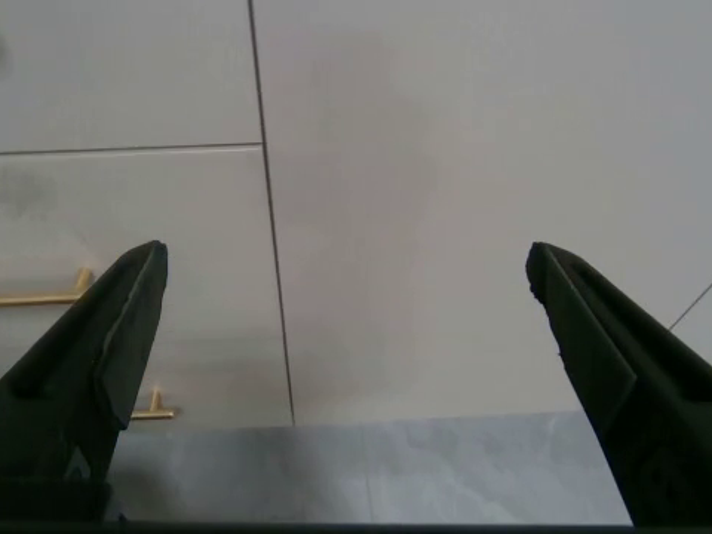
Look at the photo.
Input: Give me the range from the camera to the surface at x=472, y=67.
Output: 31.1 centimetres.
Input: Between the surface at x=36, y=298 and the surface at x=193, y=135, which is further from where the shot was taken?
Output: The surface at x=36, y=298.
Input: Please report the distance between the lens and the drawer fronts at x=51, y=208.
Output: 35.9 centimetres.
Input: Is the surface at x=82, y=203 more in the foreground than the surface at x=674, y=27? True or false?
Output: False.
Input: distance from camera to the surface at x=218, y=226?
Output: 39.8 centimetres.
